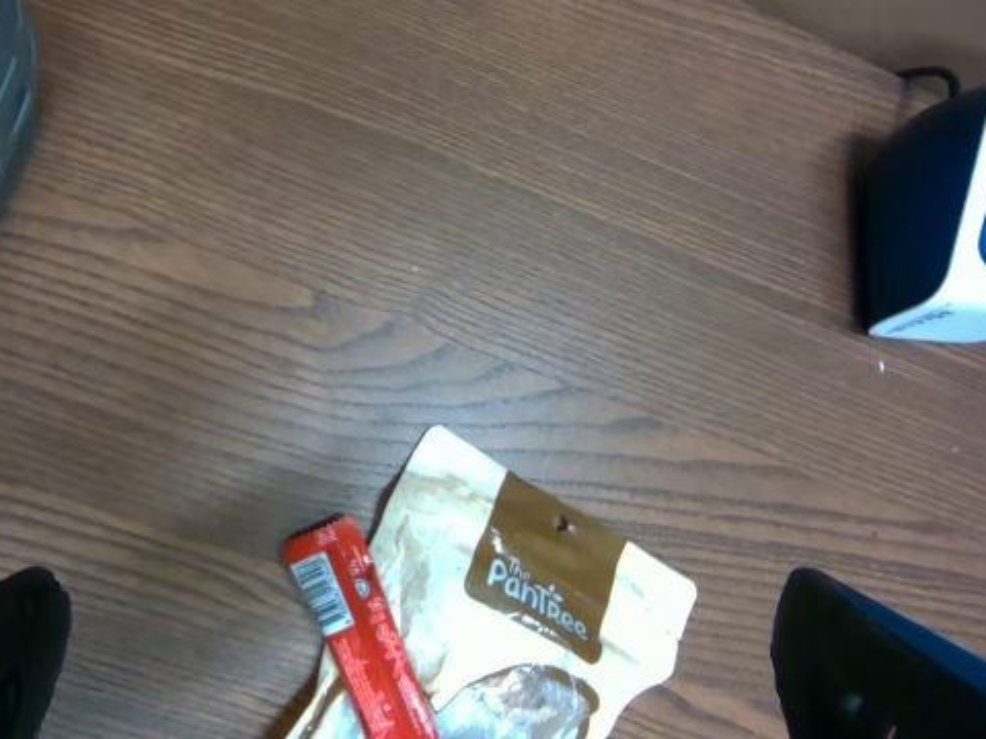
Which side of the red stick packet located at <327, 555> would I tap, left or right as seen in the image, to move it farther from the tan PanTree pouch?
[a] right [b] left
[a] right

If the red stick packet located at <327, 555> were shoved to the left across the picture, would it head toward the edge or the middle?
[a] the edge [b] the middle
[a] the edge

